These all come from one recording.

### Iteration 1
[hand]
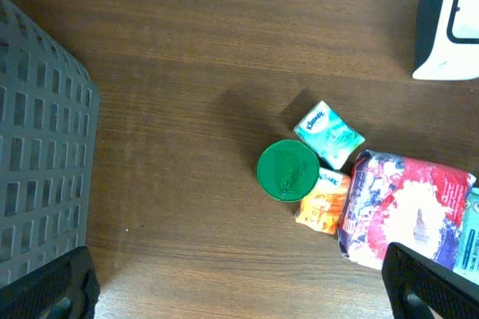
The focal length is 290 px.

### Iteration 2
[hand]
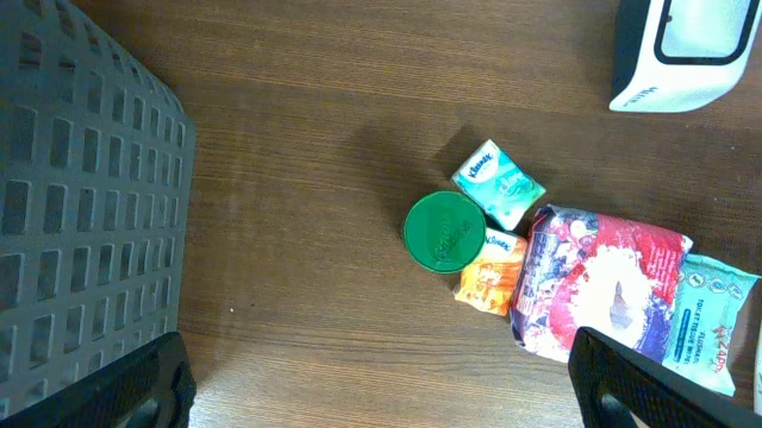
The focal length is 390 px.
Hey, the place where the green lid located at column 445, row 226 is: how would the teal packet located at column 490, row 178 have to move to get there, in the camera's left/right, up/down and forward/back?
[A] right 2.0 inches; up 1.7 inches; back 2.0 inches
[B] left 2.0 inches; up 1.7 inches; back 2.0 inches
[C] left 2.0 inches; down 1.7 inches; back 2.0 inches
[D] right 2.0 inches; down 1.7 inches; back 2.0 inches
C
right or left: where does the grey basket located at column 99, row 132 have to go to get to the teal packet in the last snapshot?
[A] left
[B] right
B
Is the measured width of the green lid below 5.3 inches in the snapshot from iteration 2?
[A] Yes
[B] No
A
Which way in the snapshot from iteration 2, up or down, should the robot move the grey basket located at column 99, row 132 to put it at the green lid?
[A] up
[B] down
B
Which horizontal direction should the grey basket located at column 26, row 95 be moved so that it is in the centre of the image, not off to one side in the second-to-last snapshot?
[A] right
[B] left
A
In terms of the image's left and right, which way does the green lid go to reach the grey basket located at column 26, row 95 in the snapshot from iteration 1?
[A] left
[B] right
A
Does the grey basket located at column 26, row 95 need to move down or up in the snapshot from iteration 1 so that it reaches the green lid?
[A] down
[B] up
A
